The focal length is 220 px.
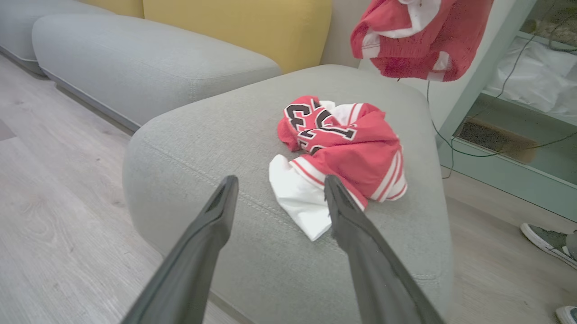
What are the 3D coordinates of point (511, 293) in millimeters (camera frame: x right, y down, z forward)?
(667, 416, 603)

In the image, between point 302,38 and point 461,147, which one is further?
point 461,147

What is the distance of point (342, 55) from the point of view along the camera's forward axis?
1141 mm

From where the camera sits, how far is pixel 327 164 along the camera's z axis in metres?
0.250

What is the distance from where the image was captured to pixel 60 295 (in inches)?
16.47

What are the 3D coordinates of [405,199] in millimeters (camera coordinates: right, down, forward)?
(173, 66, 317)

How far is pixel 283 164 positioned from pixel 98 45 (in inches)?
35.99

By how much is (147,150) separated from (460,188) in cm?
128.4

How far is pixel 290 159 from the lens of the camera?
0.330 meters

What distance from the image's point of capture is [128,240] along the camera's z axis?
1.790ft

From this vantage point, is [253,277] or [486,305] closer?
[253,277]

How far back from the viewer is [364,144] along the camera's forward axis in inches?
9.85

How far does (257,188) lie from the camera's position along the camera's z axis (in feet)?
0.973

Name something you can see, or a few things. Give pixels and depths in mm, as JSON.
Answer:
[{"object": "grey-green seat", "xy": [216, 134], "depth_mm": 362}]

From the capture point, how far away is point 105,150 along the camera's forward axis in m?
0.796

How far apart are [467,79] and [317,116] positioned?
4.056 feet

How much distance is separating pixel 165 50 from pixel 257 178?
688mm

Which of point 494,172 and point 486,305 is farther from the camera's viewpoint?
point 494,172
